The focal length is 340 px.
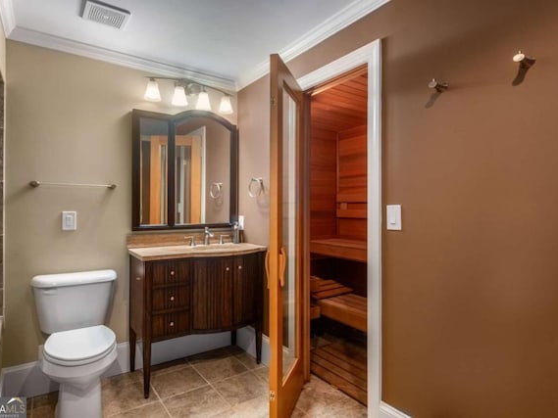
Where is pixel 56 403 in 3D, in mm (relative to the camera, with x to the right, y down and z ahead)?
(-1396, 1224, 2100)

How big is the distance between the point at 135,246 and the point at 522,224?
2.41 m

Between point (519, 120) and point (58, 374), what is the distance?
2.43 m

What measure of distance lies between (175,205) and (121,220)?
0.42 m

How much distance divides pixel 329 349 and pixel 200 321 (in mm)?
1223

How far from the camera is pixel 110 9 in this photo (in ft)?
6.33

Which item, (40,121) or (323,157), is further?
(323,157)

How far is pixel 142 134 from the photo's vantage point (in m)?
2.60

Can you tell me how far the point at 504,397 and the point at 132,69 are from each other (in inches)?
118

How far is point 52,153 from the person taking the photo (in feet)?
7.47

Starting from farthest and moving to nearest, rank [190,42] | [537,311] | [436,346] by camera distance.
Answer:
[190,42] > [436,346] > [537,311]

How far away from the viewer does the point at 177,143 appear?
2758mm

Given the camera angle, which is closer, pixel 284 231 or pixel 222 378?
pixel 284 231

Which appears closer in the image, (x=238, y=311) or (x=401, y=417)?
(x=401, y=417)

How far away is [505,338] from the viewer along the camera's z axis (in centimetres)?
134

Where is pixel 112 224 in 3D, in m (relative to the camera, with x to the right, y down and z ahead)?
(-1.24, 0.12, 2.49)

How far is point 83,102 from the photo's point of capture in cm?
239

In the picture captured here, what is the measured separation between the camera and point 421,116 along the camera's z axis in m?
1.62

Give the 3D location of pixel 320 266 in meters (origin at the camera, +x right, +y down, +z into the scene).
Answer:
(0.44, 0.61, 3.55)

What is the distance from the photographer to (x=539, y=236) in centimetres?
124

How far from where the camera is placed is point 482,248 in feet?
4.59

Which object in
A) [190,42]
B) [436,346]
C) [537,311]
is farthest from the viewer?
[190,42]

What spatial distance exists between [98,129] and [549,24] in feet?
8.54
